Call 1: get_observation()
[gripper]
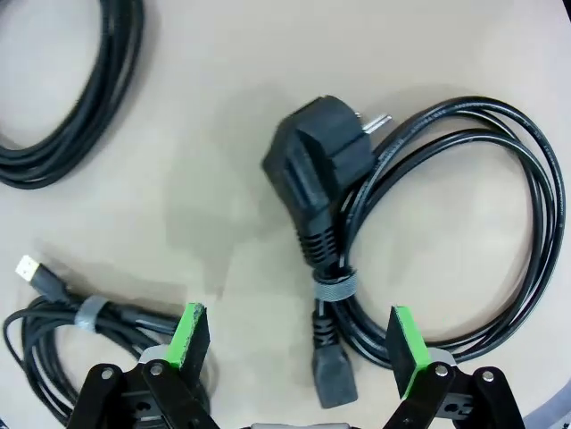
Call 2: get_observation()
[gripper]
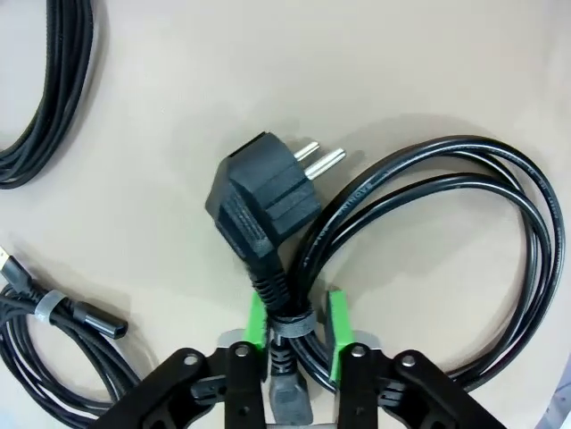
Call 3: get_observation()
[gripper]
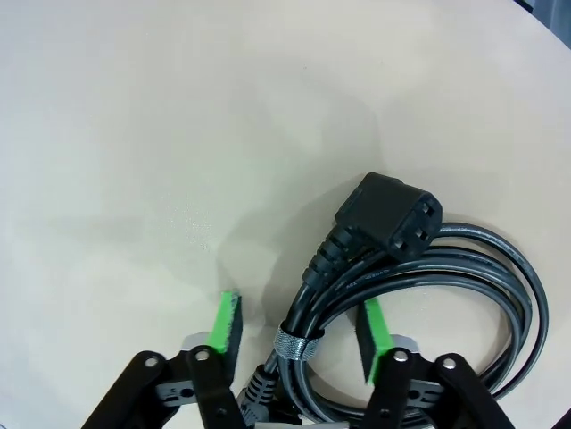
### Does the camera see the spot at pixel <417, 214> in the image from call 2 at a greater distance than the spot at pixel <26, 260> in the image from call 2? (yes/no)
No

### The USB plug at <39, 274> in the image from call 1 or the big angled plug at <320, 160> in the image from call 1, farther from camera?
The USB plug

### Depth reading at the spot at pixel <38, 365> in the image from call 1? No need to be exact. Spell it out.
Sixteen centimetres

